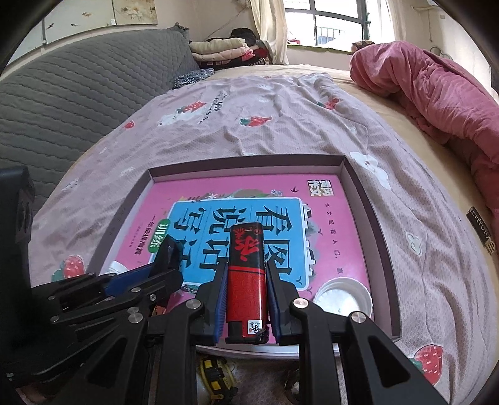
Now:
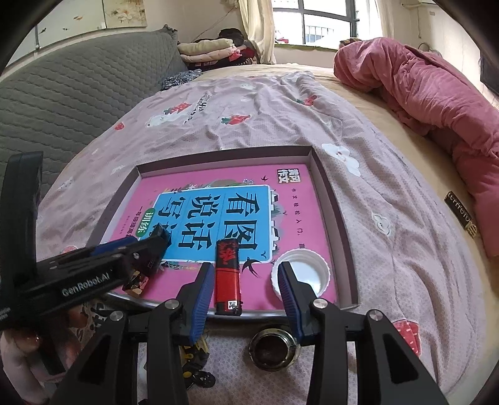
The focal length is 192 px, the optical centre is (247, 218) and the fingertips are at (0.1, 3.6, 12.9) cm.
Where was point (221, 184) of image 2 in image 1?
[246, 195]
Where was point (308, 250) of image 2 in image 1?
[351, 279]
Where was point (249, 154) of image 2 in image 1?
[276, 162]
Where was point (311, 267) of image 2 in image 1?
[351, 296]
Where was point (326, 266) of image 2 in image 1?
[368, 295]
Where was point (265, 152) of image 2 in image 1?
[294, 160]
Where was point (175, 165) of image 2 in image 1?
[191, 170]
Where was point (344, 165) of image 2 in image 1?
[375, 177]
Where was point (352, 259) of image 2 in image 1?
[395, 287]
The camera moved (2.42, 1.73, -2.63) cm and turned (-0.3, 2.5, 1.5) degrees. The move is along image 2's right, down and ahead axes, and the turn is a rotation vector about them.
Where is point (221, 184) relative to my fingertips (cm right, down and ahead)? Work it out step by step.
In image 1: (246, 195)
Lens distortion: small
With the camera's turn undone = (246, 195) rotated by (0.3, -2.5, -1.5) degrees = (237, 194)
Disparity in x = 237 - 221 = 16 px
Pixels from centre = 237 - 247 = -10 px
Depth = (focal length × move right - pixels from centre × move ahead) / disparity = (192 × 2.42 - (-10) × (-2.63)) / 16 = (464.64 - 26.3) / 16 = 438.34 / 16 = 27.4 cm
Right of the camera = (x - centre x) × depth / focal length = (221 - 247) × 27.4 / 192 = -3.7 cm
Down from the camera = (y - centre y) × depth / focal length = (184 - 218) × 27.4 / 192 = -4.9 cm
Offset = (right, down, depth) - fingertips = (-3.7, -4.9, 27.4) - (0.1, 3.6, 12.9) = (-3.8, -8.5, 14.5) cm
Would closing now pinch that exact spot? no
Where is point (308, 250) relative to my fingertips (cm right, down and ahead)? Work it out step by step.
In image 1: (351, 279)
Lens distortion: too large to triangulate
Estimated depth ≈ 16.2 cm
Right of the camera ≈ 5.4 cm
Down from the camera ≈ 2.9 cm
Offset = (right, down, depth) - fingertips = (5.4, 2.9, 16.2) - (0.1, 3.6, 12.9) = (5.3, -0.7, 3.3) cm
Would closing now pinch that exact spot? no
